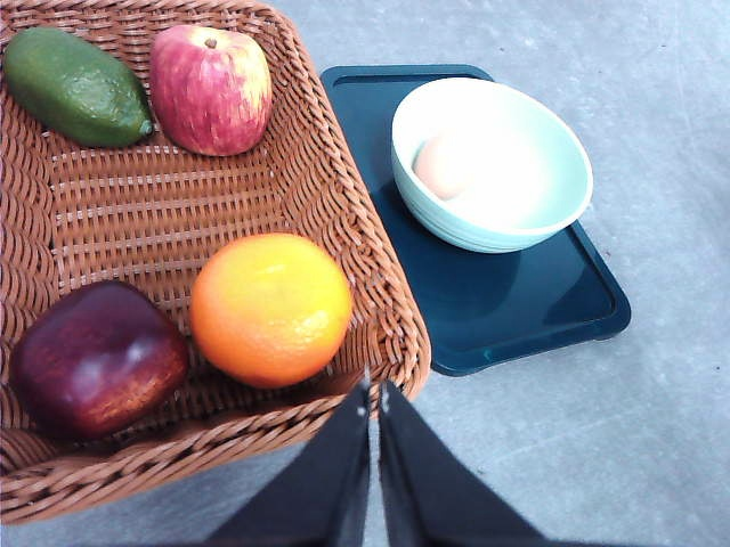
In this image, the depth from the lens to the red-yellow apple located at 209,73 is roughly 28.8 cm.
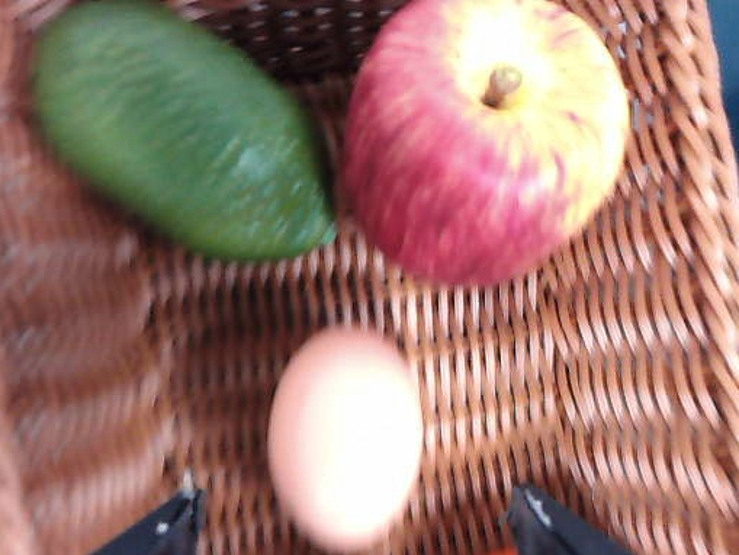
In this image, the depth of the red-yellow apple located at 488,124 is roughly 14.5 cm.
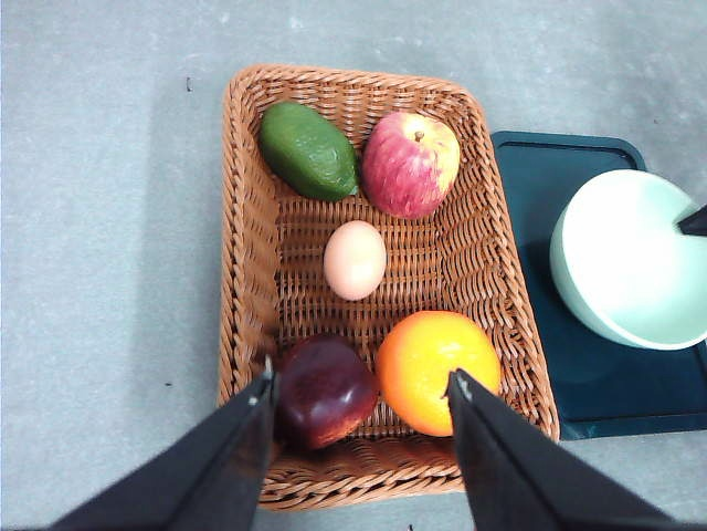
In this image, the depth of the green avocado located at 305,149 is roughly 35.2 cm.
